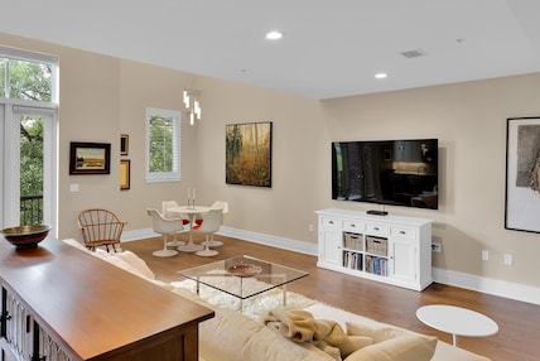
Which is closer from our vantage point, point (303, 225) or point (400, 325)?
point (400, 325)

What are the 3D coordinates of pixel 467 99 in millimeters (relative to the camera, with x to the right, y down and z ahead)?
(2386, -1005, 4664)

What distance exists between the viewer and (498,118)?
14.7ft

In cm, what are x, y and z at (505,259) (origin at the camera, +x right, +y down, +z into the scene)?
(268, 89, 456)

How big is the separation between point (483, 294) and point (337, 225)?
6.01 feet

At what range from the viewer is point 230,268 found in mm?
3990

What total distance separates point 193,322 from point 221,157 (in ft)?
20.6

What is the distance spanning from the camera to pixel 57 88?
5.01 metres

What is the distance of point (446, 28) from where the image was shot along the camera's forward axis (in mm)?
2744

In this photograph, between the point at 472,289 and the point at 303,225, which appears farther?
the point at 303,225

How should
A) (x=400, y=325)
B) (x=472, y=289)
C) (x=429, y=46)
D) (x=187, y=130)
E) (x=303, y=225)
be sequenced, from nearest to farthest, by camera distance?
(x=429, y=46)
(x=400, y=325)
(x=472, y=289)
(x=303, y=225)
(x=187, y=130)

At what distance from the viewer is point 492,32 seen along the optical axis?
2.84 metres

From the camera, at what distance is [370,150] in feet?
17.5

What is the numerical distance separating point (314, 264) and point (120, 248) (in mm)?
3091

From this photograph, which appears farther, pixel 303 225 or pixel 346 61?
pixel 303 225

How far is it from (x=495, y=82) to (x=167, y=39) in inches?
149

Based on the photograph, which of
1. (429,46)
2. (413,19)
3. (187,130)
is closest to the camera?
(413,19)

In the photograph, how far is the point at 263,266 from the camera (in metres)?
4.15

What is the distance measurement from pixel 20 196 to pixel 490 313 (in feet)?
18.7

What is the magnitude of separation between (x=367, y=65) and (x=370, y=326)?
2.61 metres

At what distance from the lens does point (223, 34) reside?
2.85m

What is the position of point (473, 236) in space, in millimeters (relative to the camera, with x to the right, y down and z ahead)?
(2435, 661, 4738)

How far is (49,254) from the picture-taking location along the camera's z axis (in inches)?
81.0
